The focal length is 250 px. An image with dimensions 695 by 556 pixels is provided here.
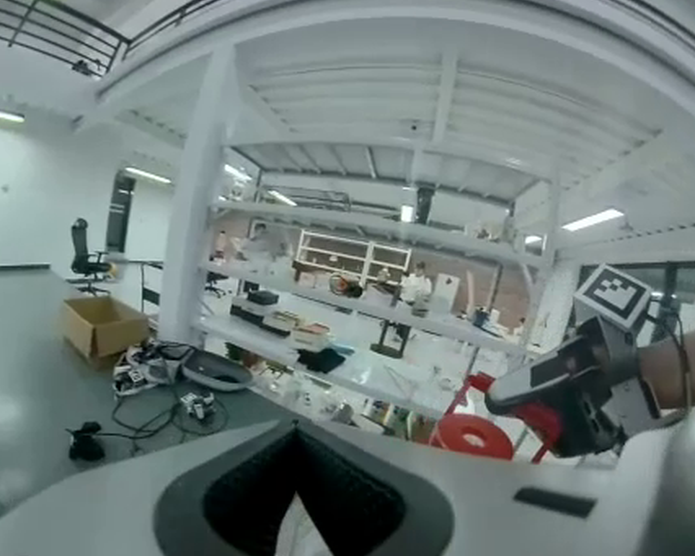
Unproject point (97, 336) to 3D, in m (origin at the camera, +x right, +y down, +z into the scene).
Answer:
(-1.405, 0.318, 0.928)

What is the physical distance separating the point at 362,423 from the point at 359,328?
10.463 feet

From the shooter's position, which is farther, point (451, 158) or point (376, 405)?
point (376, 405)

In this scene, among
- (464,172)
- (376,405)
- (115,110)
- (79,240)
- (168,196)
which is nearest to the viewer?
(464,172)

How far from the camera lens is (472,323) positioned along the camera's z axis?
1.421 metres

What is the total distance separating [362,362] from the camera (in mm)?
1555

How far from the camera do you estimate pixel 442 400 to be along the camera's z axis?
1282 mm

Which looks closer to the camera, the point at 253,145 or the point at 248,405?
the point at 248,405

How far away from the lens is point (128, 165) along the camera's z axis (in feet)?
12.585

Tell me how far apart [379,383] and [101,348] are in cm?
165.0

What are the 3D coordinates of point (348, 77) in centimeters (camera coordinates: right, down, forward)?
(8.7, -184.8, 198.5)

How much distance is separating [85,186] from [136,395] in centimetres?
448.1

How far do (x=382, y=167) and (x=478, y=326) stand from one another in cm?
114.4

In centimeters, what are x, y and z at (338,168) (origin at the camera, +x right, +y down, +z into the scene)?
(-4.6, -80.6, 176.6)

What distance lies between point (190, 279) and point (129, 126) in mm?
3232

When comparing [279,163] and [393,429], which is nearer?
[393,429]

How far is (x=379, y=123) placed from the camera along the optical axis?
105.74 inches

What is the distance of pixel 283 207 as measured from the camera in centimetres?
132.6

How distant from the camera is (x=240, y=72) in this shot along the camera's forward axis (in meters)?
1.451

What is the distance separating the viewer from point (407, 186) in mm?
1771

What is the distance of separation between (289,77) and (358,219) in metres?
1.939

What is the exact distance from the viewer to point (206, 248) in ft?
5.032

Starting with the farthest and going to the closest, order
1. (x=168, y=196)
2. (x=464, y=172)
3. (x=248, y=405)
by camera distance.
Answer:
(x=168, y=196) → (x=464, y=172) → (x=248, y=405)
